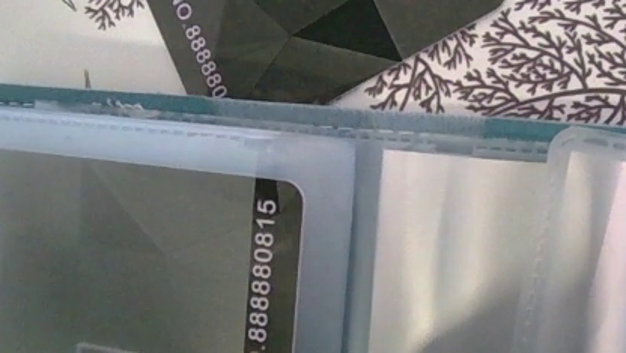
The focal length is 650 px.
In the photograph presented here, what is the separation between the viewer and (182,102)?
0.11 m

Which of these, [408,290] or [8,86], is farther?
[8,86]

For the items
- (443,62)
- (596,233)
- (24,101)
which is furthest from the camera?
(24,101)

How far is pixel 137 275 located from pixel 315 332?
0.090ft

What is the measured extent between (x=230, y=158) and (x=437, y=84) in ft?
0.10

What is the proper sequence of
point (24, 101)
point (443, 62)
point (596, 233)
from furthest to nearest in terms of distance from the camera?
point (24, 101), point (443, 62), point (596, 233)

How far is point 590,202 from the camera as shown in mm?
74

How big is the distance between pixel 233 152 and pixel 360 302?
1.07 inches

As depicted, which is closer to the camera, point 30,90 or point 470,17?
point 470,17

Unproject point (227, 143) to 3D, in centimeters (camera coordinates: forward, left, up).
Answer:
(9.2, 1.1, 0.4)

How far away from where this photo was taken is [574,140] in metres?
0.08

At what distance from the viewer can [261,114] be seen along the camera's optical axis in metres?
0.10

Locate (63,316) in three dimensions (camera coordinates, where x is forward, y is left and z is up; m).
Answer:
(0.103, 0.037, -0.021)

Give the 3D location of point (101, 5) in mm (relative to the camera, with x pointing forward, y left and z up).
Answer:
(121, 36, 30)

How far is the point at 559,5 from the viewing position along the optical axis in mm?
88

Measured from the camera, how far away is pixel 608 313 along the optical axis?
2.87 inches

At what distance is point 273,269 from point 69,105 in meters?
0.05

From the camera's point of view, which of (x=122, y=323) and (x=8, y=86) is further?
(x=8, y=86)

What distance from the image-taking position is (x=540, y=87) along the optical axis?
0.293 ft

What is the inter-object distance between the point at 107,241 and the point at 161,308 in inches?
0.51

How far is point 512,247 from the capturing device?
3.28 inches

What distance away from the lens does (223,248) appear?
92 mm

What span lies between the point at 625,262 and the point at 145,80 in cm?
8.4
